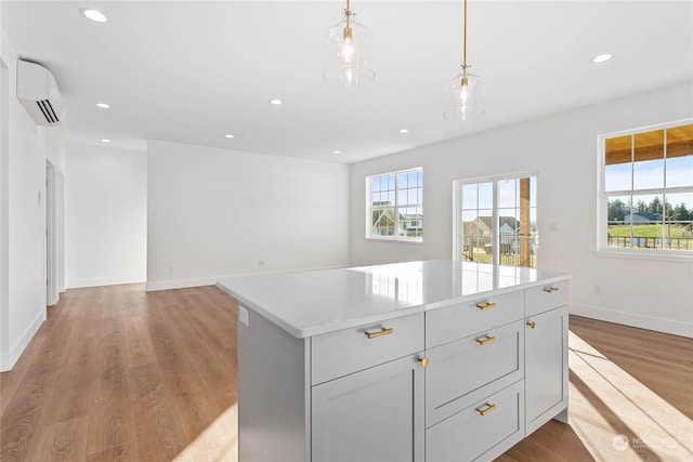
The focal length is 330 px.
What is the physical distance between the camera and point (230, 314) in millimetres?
4227

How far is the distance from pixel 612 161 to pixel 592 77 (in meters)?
1.23

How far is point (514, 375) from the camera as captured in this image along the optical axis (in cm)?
160

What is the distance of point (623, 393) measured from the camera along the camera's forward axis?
2.25 m

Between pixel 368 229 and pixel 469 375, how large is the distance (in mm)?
6297

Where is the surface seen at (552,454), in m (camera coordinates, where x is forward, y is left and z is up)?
(1.67, -1.05, -1.14)

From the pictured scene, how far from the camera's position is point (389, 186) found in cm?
715

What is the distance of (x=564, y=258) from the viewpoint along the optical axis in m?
4.25

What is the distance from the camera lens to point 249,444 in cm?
141

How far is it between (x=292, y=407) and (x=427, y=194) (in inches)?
217

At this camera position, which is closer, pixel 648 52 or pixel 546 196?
pixel 648 52

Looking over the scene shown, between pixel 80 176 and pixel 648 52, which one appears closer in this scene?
pixel 648 52

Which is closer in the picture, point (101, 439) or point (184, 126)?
point (101, 439)

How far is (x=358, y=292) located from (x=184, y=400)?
1.62 m

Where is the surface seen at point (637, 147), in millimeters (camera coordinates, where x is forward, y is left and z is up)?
(3744, -3313, 950)

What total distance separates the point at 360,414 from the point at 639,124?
4.46 metres

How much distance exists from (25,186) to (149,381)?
2.33 metres

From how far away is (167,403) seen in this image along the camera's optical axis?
2.14 m

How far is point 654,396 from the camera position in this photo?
7.21 ft

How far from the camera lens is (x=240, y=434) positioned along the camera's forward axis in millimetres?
1506

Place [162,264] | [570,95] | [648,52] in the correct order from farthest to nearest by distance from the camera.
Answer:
[162,264]
[570,95]
[648,52]

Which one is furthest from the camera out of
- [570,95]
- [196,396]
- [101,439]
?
[570,95]

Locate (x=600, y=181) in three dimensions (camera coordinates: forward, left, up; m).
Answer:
(3.97, -3.07, 0.60)
